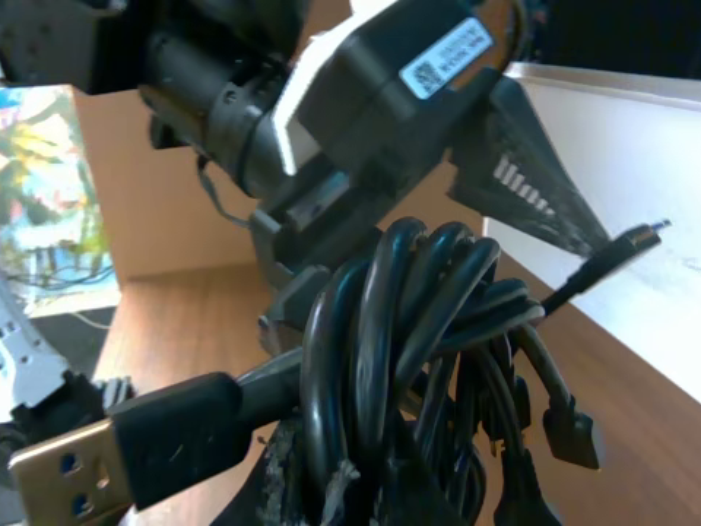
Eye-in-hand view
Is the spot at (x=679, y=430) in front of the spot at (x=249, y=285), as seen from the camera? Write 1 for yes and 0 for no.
1
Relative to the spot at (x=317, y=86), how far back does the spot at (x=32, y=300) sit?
~2204 mm
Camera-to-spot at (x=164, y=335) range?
~779 mm
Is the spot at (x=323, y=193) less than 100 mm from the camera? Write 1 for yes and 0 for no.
0
